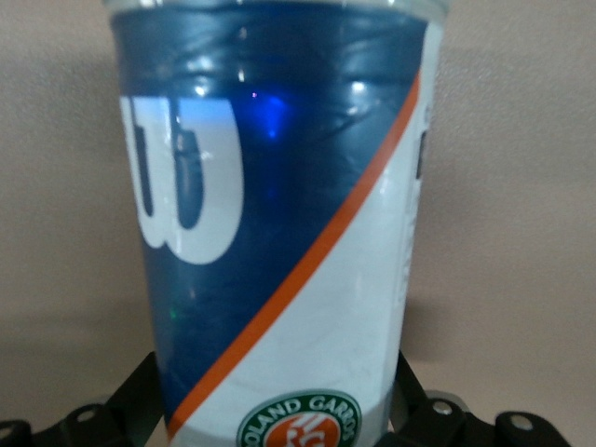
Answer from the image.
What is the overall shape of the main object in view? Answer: The object is roughly cylindrical.
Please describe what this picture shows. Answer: A blue and white Wilson-style container with an orange diagonal stripe and a Roland Garros logo stands between two black gripper fingers against a plain beige-grey background.
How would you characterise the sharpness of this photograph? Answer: Slightly soft and grainy.
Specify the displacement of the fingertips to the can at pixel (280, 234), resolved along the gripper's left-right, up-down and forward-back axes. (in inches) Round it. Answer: 0 inches to the right; 3 inches up; 3 inches back
